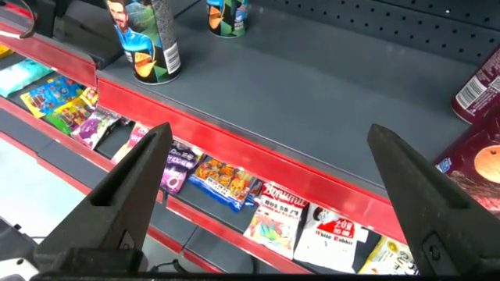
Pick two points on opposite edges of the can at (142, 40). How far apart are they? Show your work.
True size ~ 5.8 cm
Edges: (121, 44), (175, 35)
Apparent size = sqrt((175 - 121)**2 + (44 - 35)**2) = 55 px
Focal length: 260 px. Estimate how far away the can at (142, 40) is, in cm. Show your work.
Depth = focal length * true size / apparent size = 260 * 5.8 / 55 = 27.4 cm
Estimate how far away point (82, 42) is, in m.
0.385
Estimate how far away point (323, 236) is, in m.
0.596
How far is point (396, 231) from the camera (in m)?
0.249
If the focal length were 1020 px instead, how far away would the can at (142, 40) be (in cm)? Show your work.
Depth = focal length * true size / apparent size = 1020 * 5.8 / 55 = 107.6 cm
